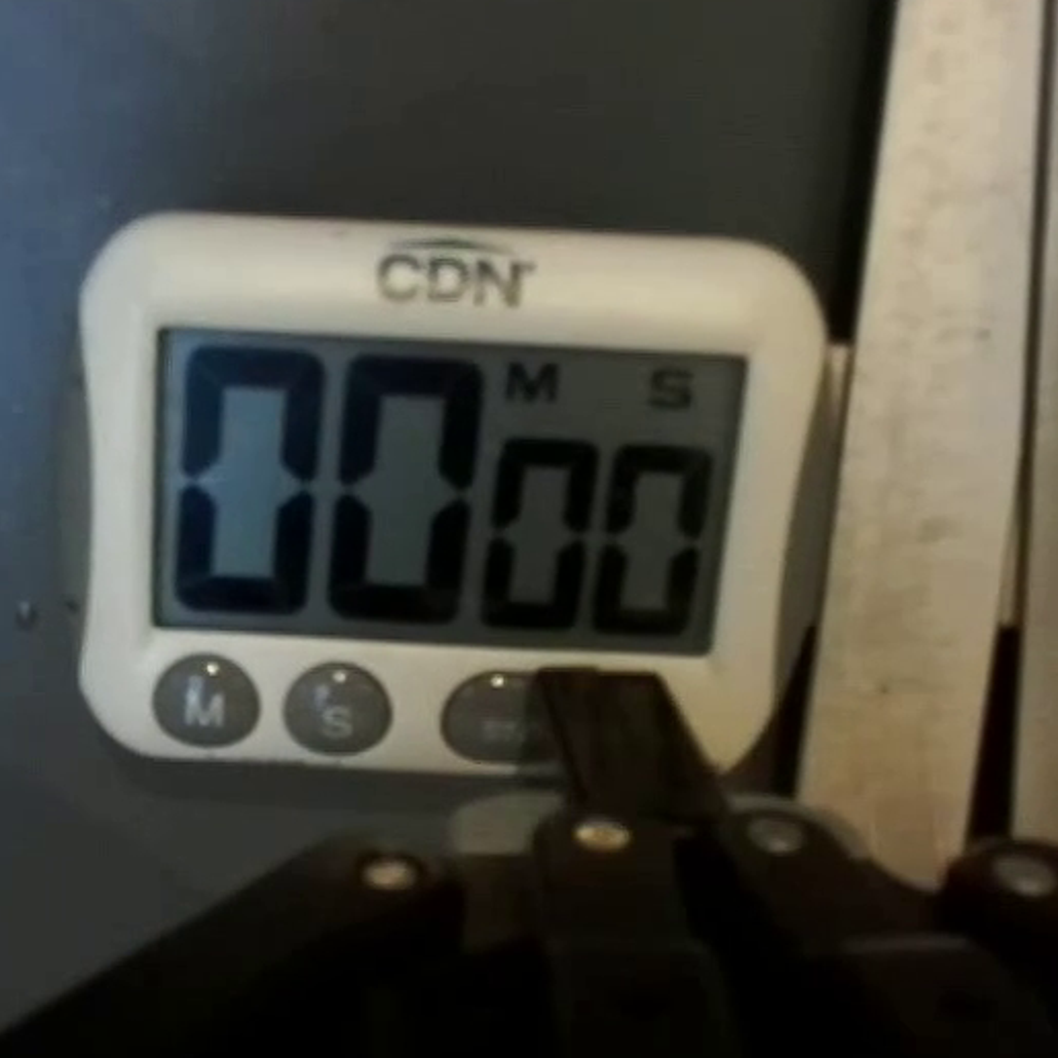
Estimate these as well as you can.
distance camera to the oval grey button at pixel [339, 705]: 0.17 m
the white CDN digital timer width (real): 0.08 m
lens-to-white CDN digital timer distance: 0.16 m
